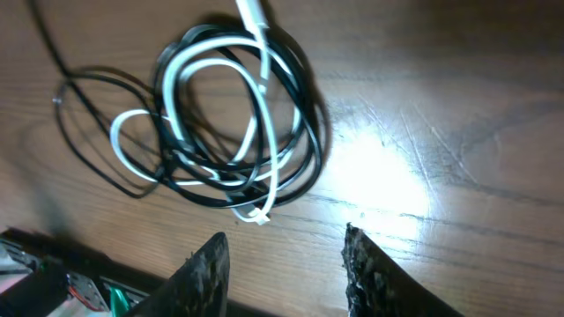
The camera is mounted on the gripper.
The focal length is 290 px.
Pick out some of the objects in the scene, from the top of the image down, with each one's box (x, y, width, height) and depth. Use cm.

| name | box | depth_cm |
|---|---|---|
| black cable | [28, 0, 294, 208] | 20.1 |
| white cable | [110, 0, 186, 225] | 17.8 |

